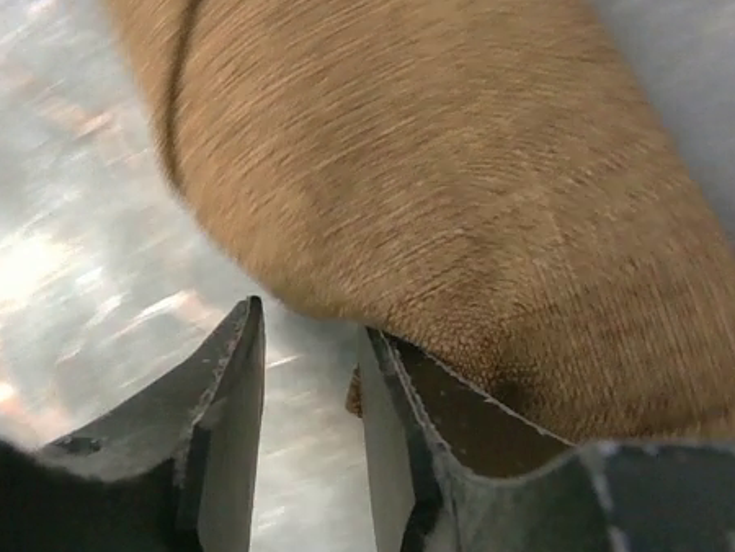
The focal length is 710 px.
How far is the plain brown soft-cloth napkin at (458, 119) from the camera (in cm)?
13.4
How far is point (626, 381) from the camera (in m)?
0.12
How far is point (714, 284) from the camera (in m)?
0.12
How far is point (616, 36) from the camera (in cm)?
13.2
